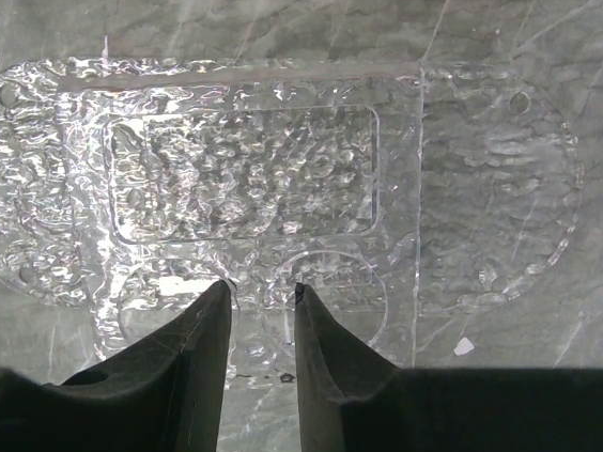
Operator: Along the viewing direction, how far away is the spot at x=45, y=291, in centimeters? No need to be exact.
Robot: 22
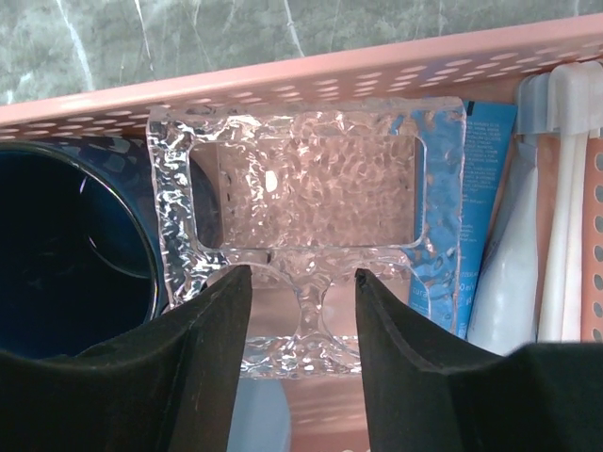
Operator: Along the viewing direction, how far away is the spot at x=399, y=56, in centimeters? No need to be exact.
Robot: 12
